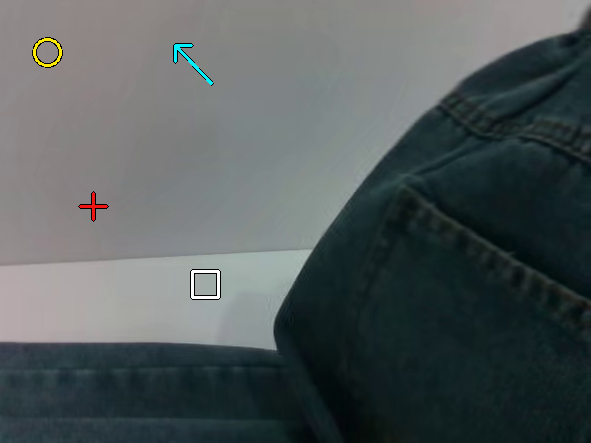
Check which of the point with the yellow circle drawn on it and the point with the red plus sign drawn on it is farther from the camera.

point with the red plus sign drawn on it

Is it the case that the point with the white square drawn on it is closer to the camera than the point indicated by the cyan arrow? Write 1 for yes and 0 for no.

0

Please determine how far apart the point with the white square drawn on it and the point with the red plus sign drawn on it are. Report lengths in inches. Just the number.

3.6

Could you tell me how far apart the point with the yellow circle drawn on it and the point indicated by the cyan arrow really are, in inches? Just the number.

2.5

